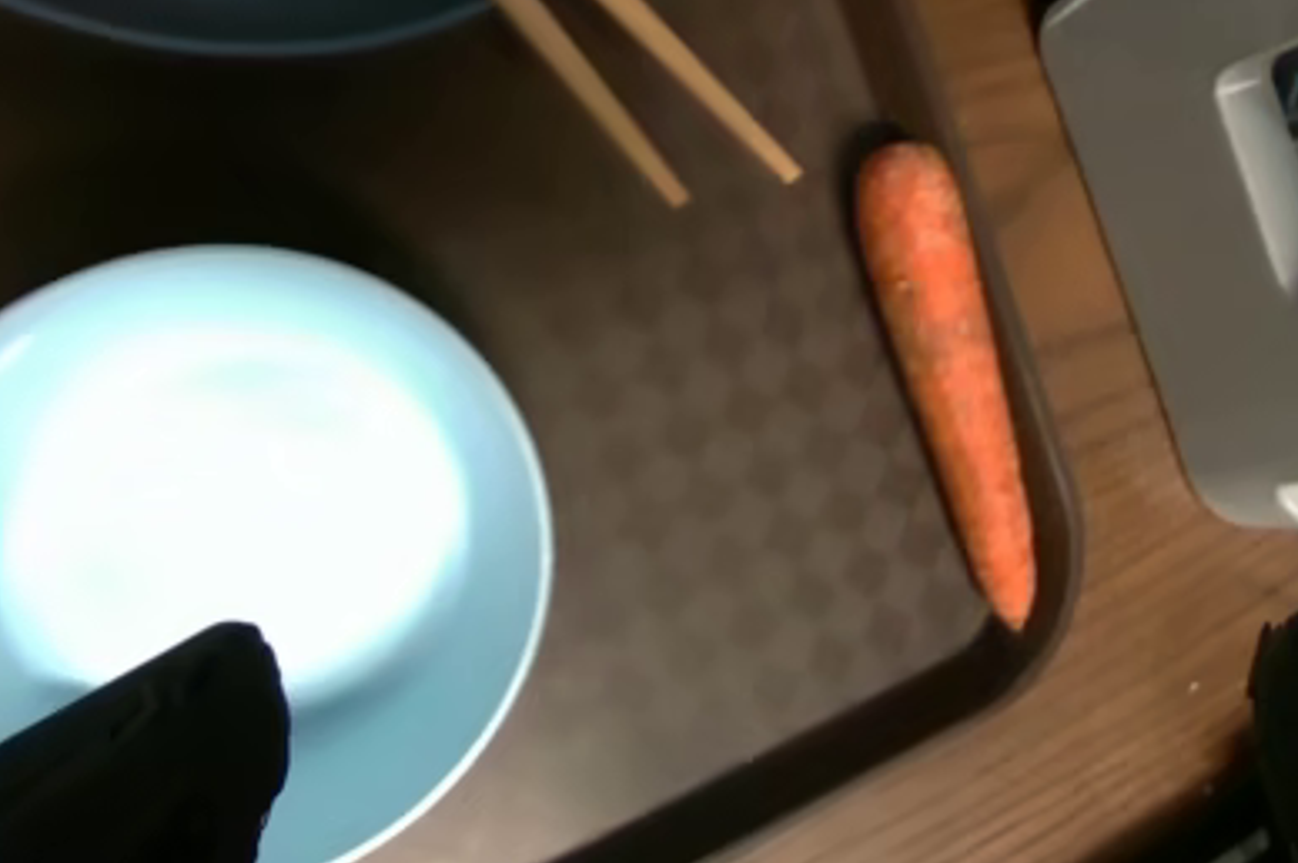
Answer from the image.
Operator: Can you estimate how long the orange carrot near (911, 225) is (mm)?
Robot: It's 133 mm long.
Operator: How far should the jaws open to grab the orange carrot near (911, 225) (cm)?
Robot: Roughly 2.2 cm.
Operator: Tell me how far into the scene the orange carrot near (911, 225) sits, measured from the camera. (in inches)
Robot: I'd say 10.9 in.
